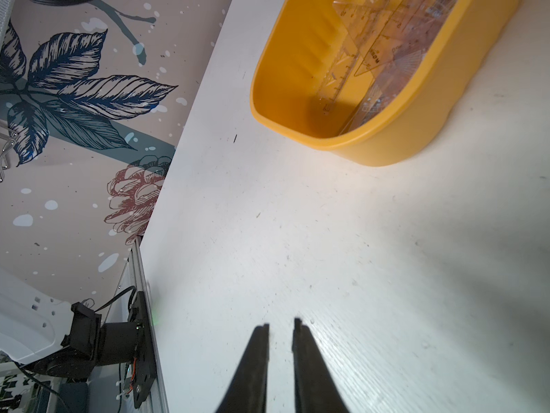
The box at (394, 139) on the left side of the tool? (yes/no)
No
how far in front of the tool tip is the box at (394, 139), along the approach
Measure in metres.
0.071
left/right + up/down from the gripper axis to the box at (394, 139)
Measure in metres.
right by 0.065; up by 0.060
